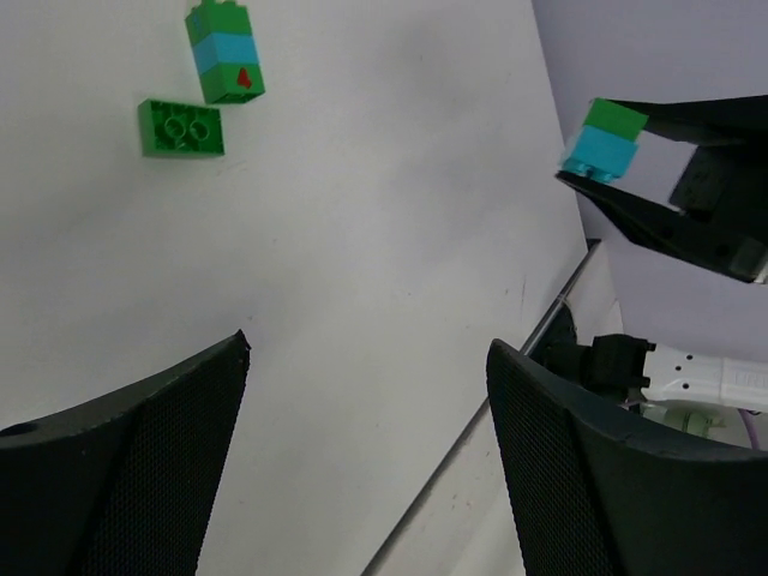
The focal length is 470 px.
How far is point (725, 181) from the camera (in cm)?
26.6
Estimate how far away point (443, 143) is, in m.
0.53
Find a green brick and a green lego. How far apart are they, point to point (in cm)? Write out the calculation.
Green brick: pixel (177, 131), depth ≈ 30.4 cm
Green lego: pixel (228, 83), depth ≈ 31.2 cm
Difference in the image plane ≈ 4.7 cm
Depth difference = 31.2 − 30.4 = 0.8 cm
Straight-line distance = √(difference in the image plane² + depth difference²) = √(4.7² + 0.8²) = 4.8 cm
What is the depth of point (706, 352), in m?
0.86
